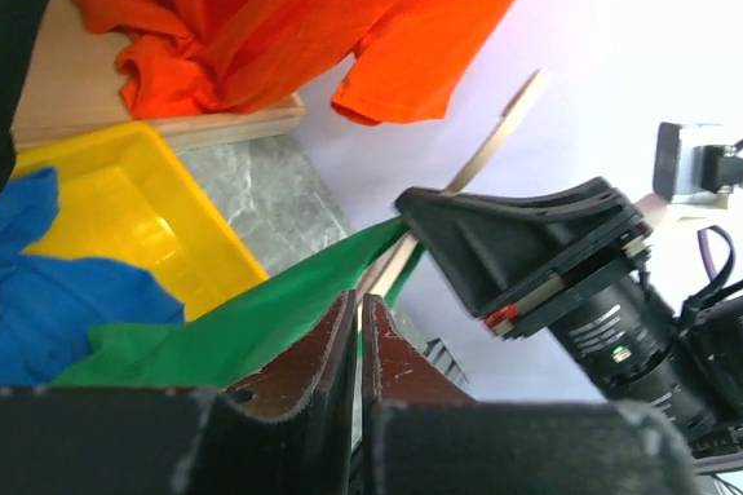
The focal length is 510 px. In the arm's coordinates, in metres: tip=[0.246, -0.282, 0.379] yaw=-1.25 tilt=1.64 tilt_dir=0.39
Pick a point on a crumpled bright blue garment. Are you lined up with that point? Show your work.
Crumpled bright blue garment: pixel (47, 279)
Going straight down, the gripper lands: below the image
Error right in the image ≈ -0.044 m
Error up in the image ≈ 0.173 m
Image right, in the arm's axes = (cos(yaw), sin(yaw)) = (cos(-1.25), sin(-1.25)) = (0.315, -0.949)
Image up, in the arm's axes = (-sin(yaw), cos(yaw)) = (0.949, 0.315)
Move = error right × image right + error up × image up = -0.044 × (0.315, -0.949) + 0.173 × (0.949, 0.315) = (0.150, 0.096) m
New position = tip + move = (0.246, -0.282) + (0.150, 0.096) = (0.396, -0.186) m
Distance to move = √(0.150² + 0.096²) = 0.178 m
Lined up (within 0.02 m)? 0.178 ≥ 0.02, so no
